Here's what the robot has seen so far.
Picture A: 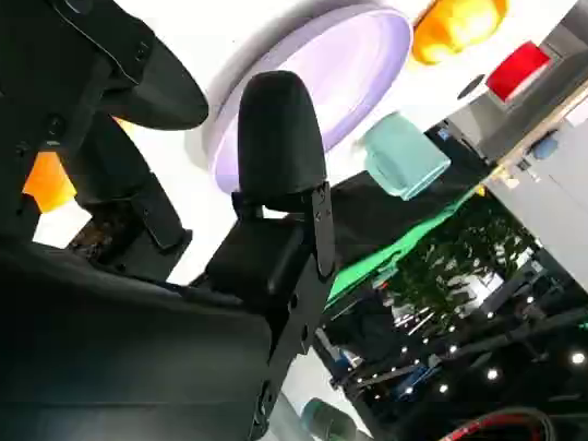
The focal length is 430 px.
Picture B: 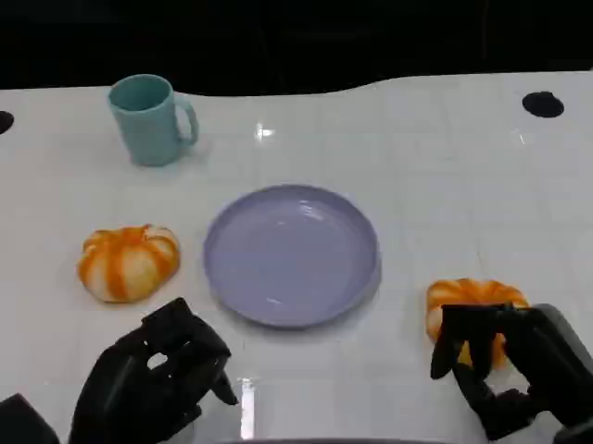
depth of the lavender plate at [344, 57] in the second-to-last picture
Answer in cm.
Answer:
I'd estimate 34.2 centimetres.
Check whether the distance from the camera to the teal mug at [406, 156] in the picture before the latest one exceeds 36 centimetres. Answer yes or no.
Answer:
yes
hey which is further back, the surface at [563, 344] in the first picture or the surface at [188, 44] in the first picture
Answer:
The surface at [563, 344] in the first picture.
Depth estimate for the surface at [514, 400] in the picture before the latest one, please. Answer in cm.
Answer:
The surface at [514, 400] in the picture before the latest one sits about 396.8 centimetres away.
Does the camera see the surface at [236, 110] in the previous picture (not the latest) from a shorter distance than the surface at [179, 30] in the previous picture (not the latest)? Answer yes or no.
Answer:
no
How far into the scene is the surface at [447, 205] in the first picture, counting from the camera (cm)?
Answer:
It's roughly 109.3 centimetres from the lens.
